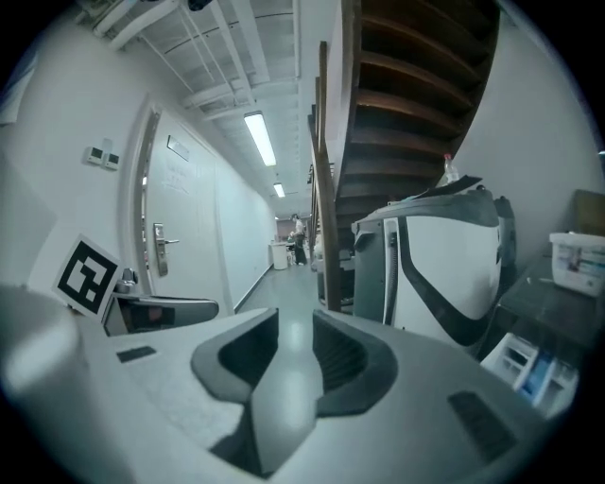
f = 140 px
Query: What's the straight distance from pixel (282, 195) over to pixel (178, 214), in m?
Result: ~2.876 m
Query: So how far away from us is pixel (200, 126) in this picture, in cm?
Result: ~109.0 cm
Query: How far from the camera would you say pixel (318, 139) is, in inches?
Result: ~50.1 in
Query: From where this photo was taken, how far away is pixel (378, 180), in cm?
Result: ~124.1 cm
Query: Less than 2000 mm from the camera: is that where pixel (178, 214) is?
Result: yes
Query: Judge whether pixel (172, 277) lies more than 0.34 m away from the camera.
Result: yes
